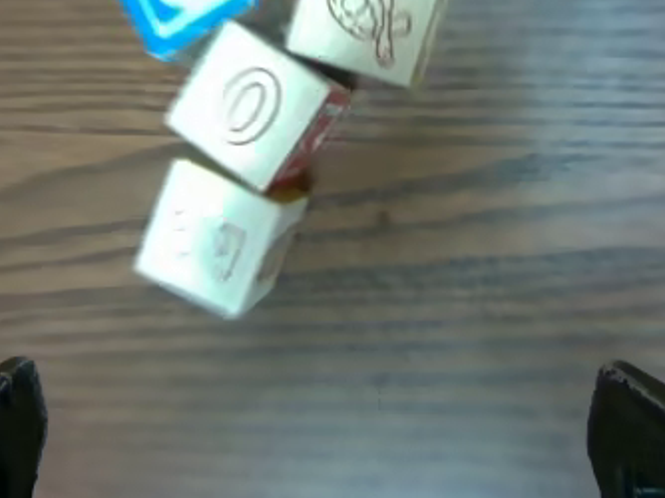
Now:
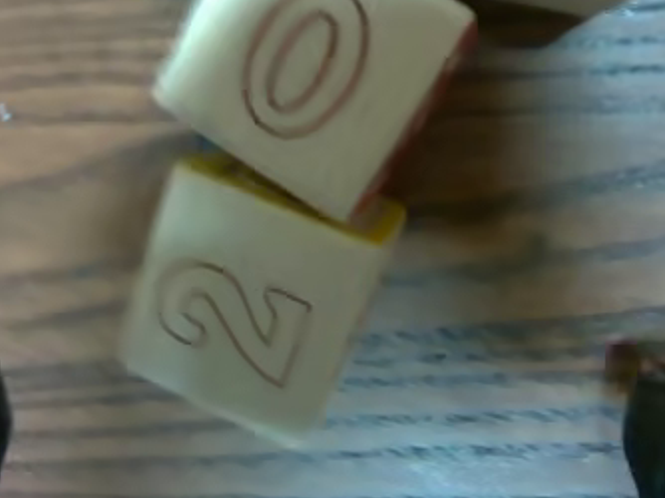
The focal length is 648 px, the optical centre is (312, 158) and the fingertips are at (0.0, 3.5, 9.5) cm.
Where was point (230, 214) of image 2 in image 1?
[205, 187]
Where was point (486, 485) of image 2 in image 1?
[352, 369]
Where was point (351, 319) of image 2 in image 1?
[266, 242]
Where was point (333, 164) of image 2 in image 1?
[259, 160]
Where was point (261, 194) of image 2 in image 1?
[223, 177]
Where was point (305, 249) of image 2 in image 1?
[243, 205]
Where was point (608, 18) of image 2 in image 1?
[421, 91]
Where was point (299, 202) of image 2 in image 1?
[241, 181]
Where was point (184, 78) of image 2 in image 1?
[185, 112]
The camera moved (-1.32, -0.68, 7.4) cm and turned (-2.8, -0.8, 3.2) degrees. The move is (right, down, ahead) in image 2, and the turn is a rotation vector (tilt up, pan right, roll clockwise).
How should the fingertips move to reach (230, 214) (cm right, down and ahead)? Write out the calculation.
In image 1: (205, 187)
Lens distortion: small
Without the rotation = (205, 187) rotated by (2.8, 0.8, -3.2) degrees = (215, 161)
Parallax in y = 161 - 214 = -53 px
Pixels from centre = 161 - 158 = 3 px
Depth = (focal length * move down - pixels from centre * move ahead) / parallax = (648 * (-0.68) - 3 * 7.4) / (-53) = (-440.64 - 22.2) / (-53) = -462.84 / (-53) = 8.7 cm
Right of the camera = (x - centre x) * depth / focal length = (230 - 312) * 8.7 / 648 = -1.1 cm
Down from the camera = (y - centre y) * depth / focal length = (214 - 158) * 8.7 / 648 = 0.8 cm
From the fingertips = (right, down, depth) - fingertips = (-1.1, 0.8, 8.7) - (0.0, 3.5, 9.5) = (-1.1, -2.7, -0.8) cm
Between the fingers? no
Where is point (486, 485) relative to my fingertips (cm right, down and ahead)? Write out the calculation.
In image 1: (352, 369)
Lens distortion: small
Without the rotation = (352, 369) rotated by (2.8, 0.8, -3.2) degrees = (371, 332)
Parallax in y = 332 - 485 = -153 px
Pixels from centre = 332 - 158 = 174 px
Depth = (focal length * move down - pixels from centre * move ahead) / parallax = (648 * (-0.68) - 174 * 7.4) / (-153) = (-440.64 - 1287.6) / (-153) = -1728.24 / (-153) = 11.3 cm
Right of the camera = (x - centre x) * depth / focal length = (486 - 312) * 11.3 / 648 = 3.0 cm
Down from the camera = (y - centre y) * depth / focal length = (485 - 158) * 11.3 / 648 = 5.7 cm
From the fingertips = (right, down, depth) - fingertips = (3.0, 5.7, 11.3) - (0.0, 3.5, 9.5) = (3.0, 2.2, 1.8) cm
Between the fingers? no
